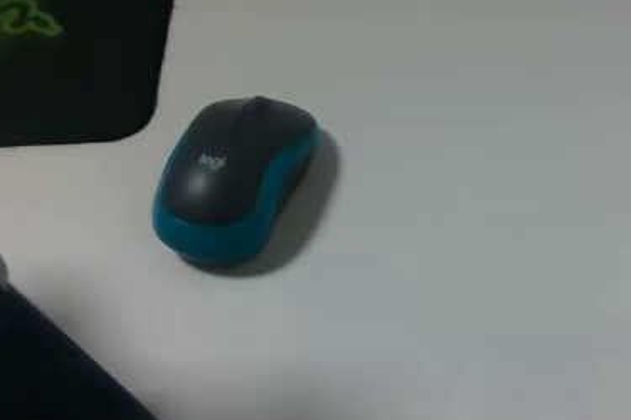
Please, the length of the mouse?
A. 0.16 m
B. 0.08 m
B.
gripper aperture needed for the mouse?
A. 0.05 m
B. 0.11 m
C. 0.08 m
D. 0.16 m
A.
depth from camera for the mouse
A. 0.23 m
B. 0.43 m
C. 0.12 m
B.
